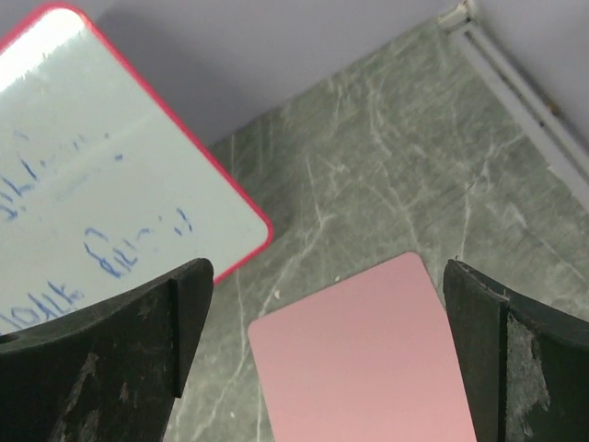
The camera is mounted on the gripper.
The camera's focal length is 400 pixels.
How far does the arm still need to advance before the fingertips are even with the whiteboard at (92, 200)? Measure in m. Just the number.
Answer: 0.194
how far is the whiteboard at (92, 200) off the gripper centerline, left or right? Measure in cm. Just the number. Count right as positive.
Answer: -25.1
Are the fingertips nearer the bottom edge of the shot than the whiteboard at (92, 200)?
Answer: yes
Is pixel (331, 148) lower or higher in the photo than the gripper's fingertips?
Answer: higher
